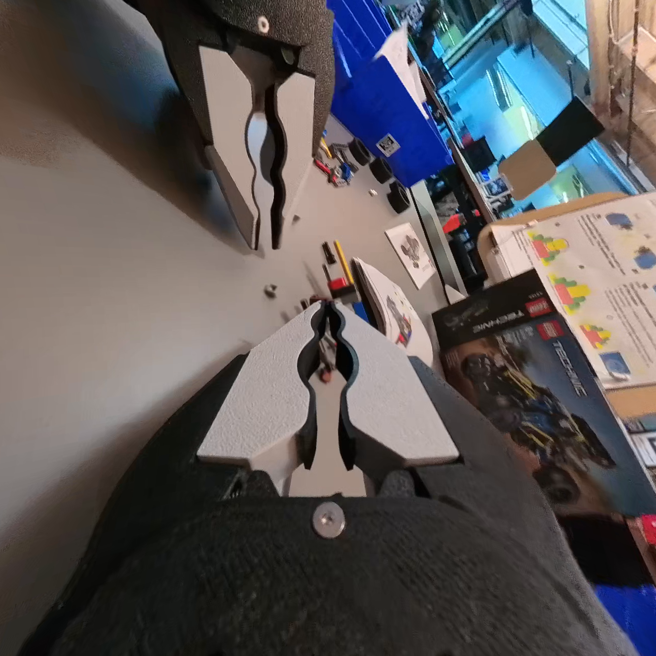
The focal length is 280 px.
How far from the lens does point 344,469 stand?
188mm

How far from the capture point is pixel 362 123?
0.476 meters

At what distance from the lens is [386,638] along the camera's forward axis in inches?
1.49

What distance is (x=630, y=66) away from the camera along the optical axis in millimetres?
4256

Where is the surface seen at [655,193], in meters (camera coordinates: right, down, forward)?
(0.508, -0.209, 0.427)

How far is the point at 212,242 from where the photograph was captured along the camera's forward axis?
181 millimetres

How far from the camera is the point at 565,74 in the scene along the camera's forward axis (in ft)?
14.547

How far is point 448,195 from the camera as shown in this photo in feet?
8.409

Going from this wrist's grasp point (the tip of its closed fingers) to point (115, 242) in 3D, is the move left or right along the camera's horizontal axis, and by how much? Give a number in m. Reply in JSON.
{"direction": "left", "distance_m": 0.106}

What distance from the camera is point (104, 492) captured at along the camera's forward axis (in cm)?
10.2

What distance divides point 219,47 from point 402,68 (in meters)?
0.619

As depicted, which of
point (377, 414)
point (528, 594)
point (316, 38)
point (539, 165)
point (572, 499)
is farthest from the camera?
point (539, 165)

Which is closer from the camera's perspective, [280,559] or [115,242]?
[280,559]

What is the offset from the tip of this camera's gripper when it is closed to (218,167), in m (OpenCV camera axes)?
(-0.063, -0.079, 0.007)

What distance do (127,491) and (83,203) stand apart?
14.4cm

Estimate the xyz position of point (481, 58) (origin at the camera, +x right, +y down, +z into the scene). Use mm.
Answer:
(2661, -4683, 4779)

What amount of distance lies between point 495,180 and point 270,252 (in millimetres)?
2195

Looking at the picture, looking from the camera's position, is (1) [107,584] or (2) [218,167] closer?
(1) [107,584]

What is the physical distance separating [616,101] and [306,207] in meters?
7.557

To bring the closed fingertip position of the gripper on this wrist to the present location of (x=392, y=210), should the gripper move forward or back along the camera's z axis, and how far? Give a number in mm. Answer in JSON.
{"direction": "forward", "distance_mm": 338}

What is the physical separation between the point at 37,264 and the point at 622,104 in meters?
7.760

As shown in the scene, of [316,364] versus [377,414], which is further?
[316,364]

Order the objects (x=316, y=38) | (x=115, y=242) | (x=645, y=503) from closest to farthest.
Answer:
1. (x=115, y=242)
2. (x=316, y=38)
3. (x=645, y=503)

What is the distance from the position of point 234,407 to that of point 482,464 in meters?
0.063

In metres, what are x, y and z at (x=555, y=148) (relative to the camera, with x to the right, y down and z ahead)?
(1.317, -1.042, 1.594)

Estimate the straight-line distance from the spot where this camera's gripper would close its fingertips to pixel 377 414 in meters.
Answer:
0.088

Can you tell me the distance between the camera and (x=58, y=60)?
152mm
